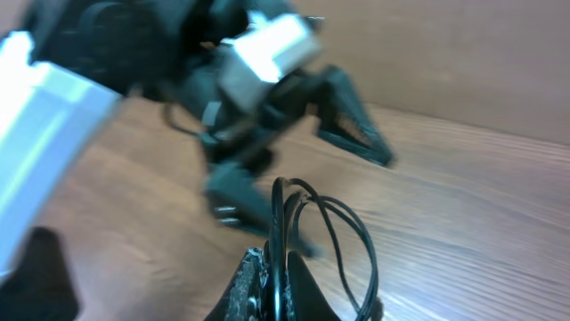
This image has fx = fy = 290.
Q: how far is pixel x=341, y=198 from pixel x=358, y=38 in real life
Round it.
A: 32 centimetres
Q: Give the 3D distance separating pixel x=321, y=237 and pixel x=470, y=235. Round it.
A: 25 centimetres
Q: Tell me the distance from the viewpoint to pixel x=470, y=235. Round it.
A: 48 centimetres
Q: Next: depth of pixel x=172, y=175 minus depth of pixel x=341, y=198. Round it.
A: 15 centimetres
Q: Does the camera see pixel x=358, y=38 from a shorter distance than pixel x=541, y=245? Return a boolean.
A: False
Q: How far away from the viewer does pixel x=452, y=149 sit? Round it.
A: 58 centimetres
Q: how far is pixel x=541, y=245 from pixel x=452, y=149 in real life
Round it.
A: 21 centimetres
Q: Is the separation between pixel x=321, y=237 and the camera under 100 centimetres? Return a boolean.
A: True
